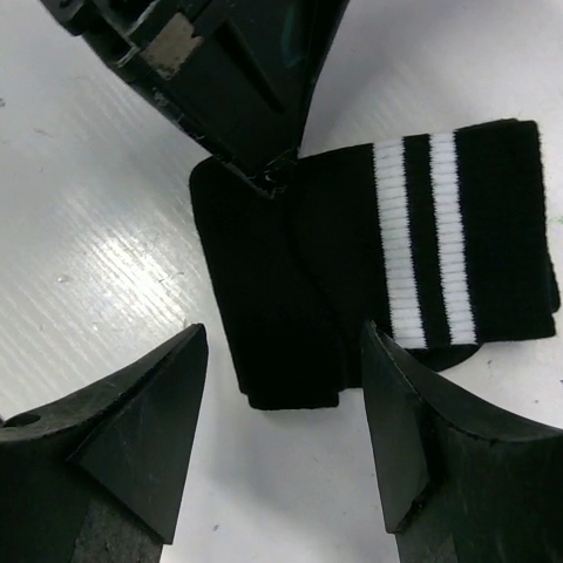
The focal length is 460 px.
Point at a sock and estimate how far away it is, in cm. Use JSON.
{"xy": [414, 235], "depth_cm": 16.9}
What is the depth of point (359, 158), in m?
0.170
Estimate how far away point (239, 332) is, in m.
0.175
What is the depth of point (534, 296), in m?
0.166
